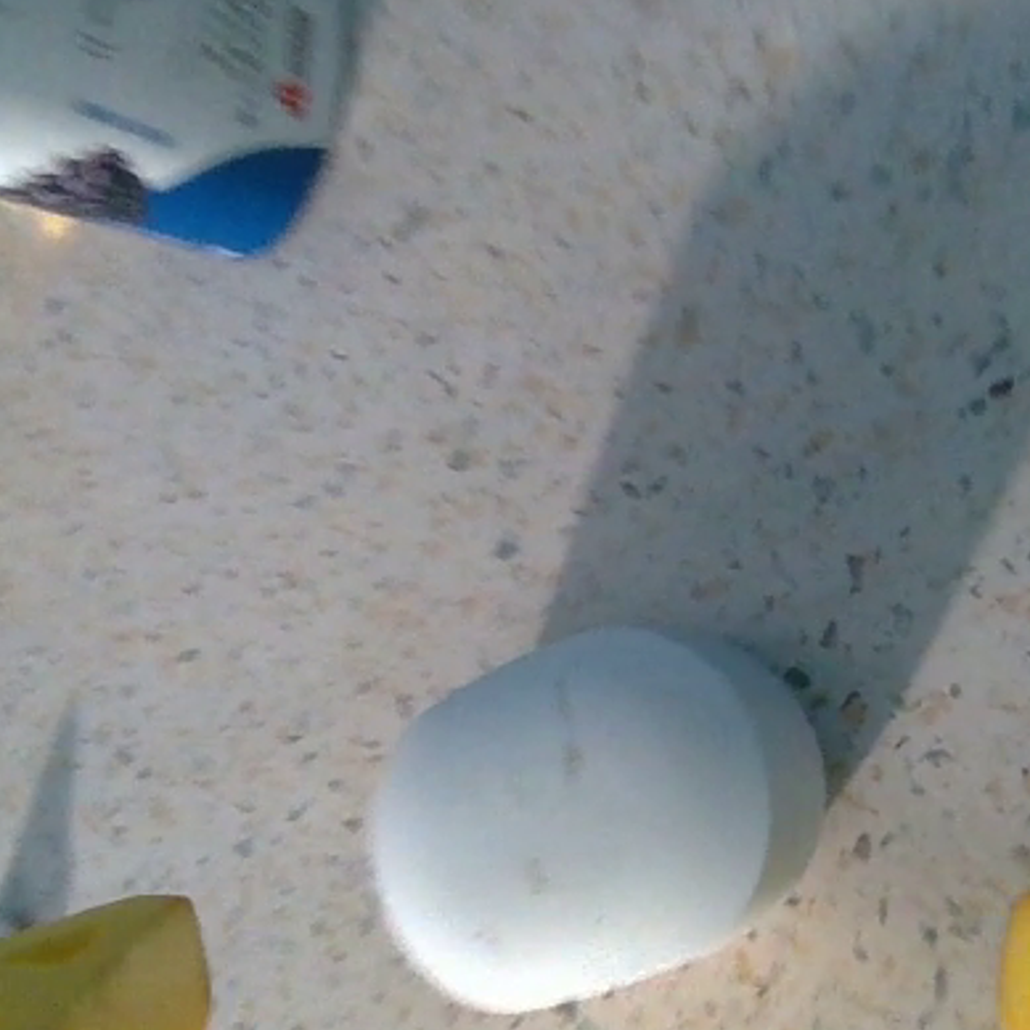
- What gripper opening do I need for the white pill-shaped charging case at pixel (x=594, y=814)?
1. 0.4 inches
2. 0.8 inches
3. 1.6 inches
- 3
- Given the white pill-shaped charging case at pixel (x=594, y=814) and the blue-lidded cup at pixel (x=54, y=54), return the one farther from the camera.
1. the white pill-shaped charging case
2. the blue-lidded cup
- 2
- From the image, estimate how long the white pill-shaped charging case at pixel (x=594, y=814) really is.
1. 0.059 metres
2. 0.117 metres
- 1
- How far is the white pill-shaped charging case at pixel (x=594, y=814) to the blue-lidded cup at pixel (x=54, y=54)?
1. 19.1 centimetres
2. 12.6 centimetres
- 2
